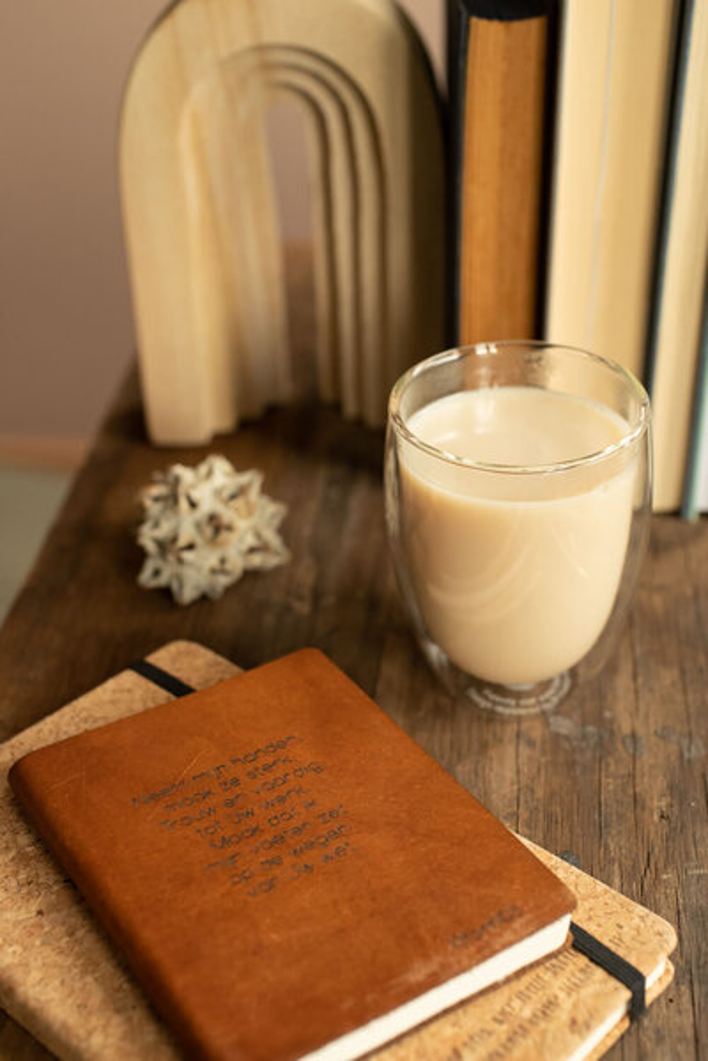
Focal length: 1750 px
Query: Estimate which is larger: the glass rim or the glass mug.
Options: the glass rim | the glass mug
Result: the glass mug
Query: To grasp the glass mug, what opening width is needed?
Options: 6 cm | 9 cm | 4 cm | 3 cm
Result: 9 cm
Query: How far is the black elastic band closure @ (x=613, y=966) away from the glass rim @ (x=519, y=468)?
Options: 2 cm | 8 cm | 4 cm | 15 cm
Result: 15 cm
